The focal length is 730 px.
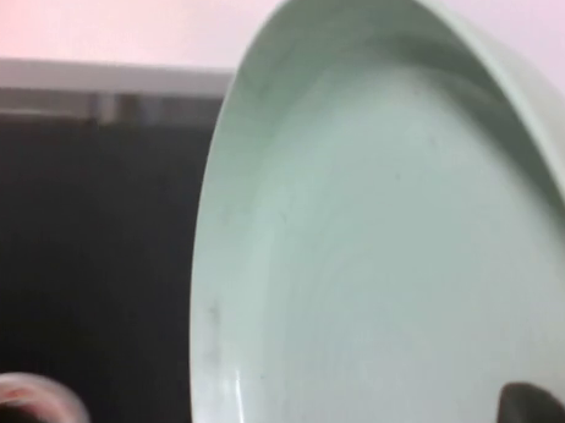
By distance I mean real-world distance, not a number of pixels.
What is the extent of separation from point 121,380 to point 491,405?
337mm

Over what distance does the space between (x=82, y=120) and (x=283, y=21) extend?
444mm

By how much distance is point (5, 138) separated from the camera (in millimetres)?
580

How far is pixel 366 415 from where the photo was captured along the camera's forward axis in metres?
0.222

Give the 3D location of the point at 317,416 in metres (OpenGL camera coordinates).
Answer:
(0.012, -0.068, -0.244)

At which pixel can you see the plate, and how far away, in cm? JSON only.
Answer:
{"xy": [393, 297], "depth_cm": 21.2}

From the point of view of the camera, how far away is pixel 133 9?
762 millimetres

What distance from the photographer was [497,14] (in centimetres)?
62.6

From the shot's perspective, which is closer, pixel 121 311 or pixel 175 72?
pixel 121 311

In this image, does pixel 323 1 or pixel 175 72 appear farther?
pixel 175 72

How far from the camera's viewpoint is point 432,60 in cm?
19.2

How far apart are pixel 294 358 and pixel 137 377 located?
24.1cm

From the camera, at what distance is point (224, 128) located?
0.252m

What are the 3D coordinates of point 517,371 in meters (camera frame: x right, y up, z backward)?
(0.051, -0.035, -0.160)

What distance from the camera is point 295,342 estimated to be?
256 millimetres

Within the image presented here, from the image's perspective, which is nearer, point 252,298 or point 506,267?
point 506,267

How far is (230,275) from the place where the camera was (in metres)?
0.274

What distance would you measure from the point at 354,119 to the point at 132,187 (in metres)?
0.394
